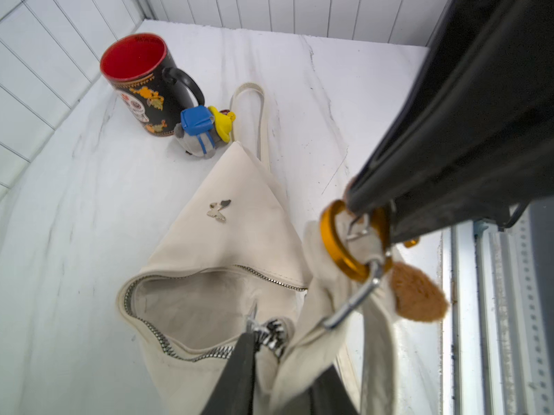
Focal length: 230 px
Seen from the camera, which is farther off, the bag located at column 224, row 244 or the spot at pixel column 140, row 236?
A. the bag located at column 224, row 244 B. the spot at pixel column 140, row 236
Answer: B.
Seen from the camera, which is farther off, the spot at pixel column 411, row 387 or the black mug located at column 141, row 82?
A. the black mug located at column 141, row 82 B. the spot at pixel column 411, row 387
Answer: A.
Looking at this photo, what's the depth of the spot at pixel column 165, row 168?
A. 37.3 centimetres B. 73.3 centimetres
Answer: A.
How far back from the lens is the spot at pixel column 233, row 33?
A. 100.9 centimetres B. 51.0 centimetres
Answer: B.
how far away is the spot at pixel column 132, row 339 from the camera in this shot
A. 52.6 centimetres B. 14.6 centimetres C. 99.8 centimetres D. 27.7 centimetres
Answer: D.
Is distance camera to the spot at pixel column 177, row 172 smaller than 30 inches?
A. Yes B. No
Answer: A.
